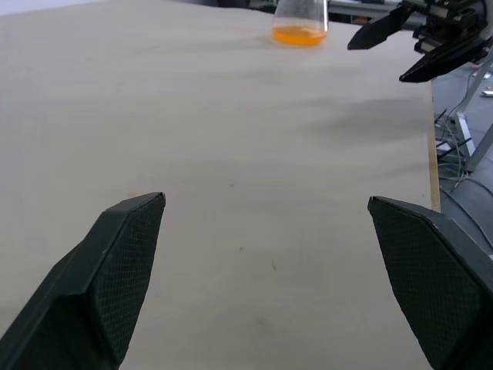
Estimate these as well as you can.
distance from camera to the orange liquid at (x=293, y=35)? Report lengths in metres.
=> 0.49 m
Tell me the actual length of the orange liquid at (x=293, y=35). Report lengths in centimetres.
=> 9 cm
